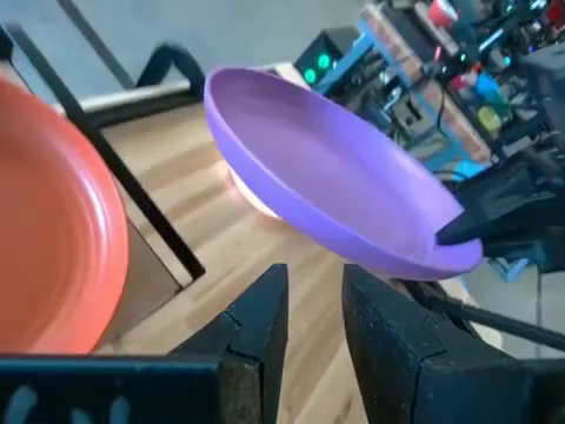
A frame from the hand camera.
### How far away does the spot at pixel <18, 161> sit from the point where this was shot? Use a full sentence.
The z-distance from the camera to the spot at pixel <18, 161> is 0.22 m.

### How much farther into the scene does the spot at pixel <361, 100> lie than the spot at pixel <297, 156>? Use a full sentence.
The depth of the spot at pixel <361, 100> minus the depth of the spot at pixel <297, 156> comes out to 2.24 m.

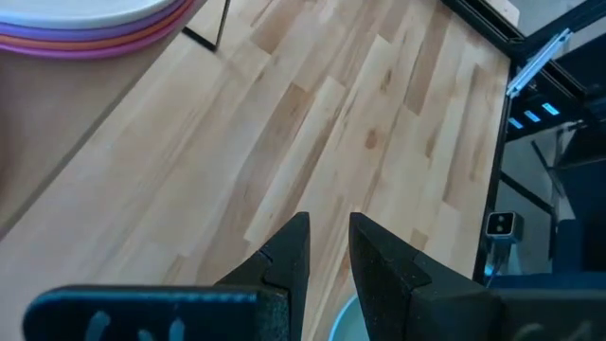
### How far away does the spot at pixel <36, 161> sit from the point where this was shot? Use a full sentence.
The z-distance from the camera to the spot at pixel <36, 161> is 0.19 m.

### How much farther into the scene does the spot at pixel <394, 163> lie than the spot at pixel <365, 234>? Use a full sentence.
The depth of the spot at pixel <394, 163> minus the depth of the spot at pixel <365, 234> comes out to 0.40 m.

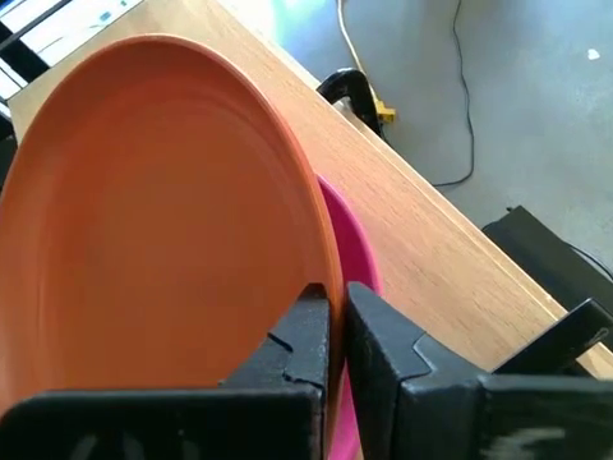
### How far away does the spot at pixel <52, 239> sit from the point where this was shot? Use a full sentence.
The z-distance from the camera to the spot at pixel <52, 239> is 0.18 m.

### How much farther into the scene does the spot at pixel <598, 49> lie than the spot at pixel <437, 242>? Use a full sentence.
The depth of the spot at pixel <598, 49> minus the depth of the spot at pixel <437, 242> comes out to 1.16 m.

